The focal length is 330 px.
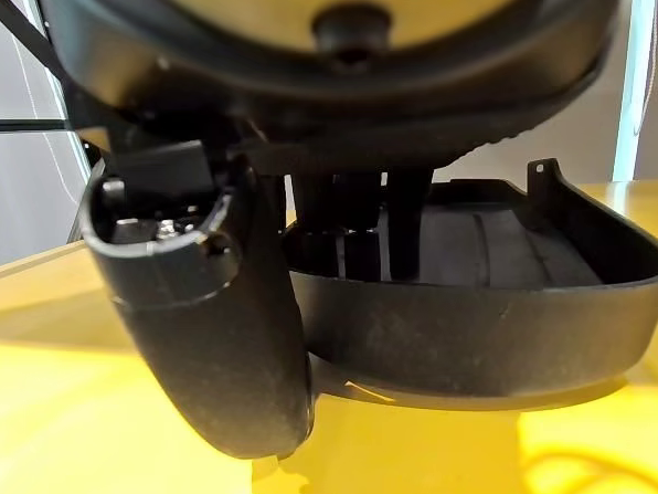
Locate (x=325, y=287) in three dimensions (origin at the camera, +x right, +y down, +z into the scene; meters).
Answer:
(-0.001, 0.015, 0.119)

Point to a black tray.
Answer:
(497,302)

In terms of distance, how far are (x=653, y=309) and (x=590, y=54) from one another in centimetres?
10.1

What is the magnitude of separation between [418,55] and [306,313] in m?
0.096

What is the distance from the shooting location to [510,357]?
0.352 ft

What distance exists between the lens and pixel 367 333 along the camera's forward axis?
12.3 centimetres

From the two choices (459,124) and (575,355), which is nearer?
(459,124)

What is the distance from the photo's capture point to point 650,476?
0.097 m

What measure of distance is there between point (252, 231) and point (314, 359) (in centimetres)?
10.8

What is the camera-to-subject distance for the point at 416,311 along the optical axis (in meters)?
0.114

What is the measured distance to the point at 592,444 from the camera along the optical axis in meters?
0.110

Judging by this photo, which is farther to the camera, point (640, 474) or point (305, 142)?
point (640, 474)

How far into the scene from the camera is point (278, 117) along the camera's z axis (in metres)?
0.056

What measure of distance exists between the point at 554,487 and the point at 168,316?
122mm

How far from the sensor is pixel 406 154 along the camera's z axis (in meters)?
0.066

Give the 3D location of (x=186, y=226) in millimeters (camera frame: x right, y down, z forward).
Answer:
(-24, -4, 57)

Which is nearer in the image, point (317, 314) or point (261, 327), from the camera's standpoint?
point (261, 327)

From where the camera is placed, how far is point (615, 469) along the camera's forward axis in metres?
0.101
